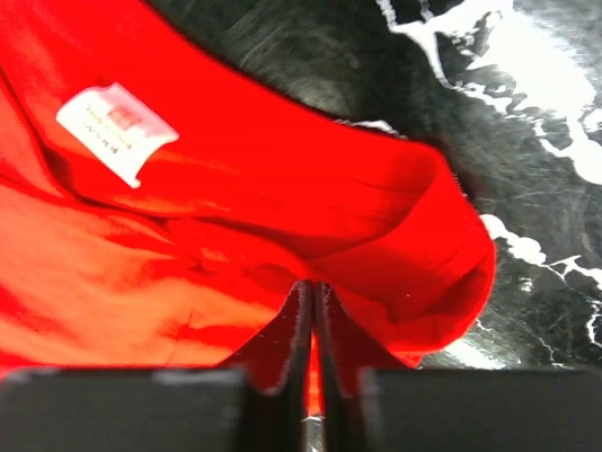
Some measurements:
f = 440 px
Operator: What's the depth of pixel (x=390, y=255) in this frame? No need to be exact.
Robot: 143 mm.
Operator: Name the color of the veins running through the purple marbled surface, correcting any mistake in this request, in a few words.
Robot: White veins; the surface is black
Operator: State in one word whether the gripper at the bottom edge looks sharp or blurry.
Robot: Blurry
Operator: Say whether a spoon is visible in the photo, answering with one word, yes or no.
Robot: No
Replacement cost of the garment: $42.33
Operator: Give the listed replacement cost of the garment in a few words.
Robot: $42.33
